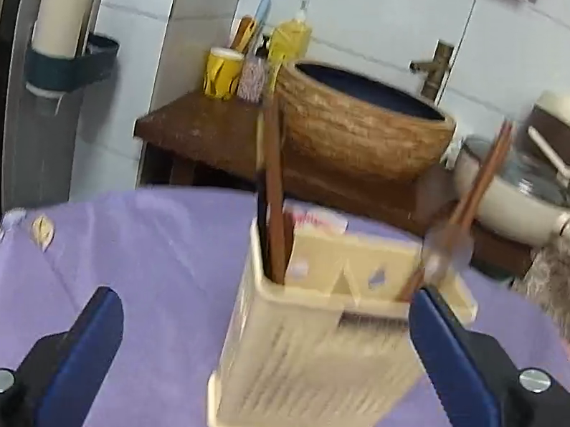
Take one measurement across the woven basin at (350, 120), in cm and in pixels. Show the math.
Actual size ~ 33.1 cm
Edge pixels: (277, 93), (439, 156)
Apparent size = sqrt((439 - 277)**2 + (156 - 93)**2) = 174 px
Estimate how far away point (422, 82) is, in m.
1.09
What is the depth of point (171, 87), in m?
0.91
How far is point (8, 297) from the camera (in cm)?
32.7
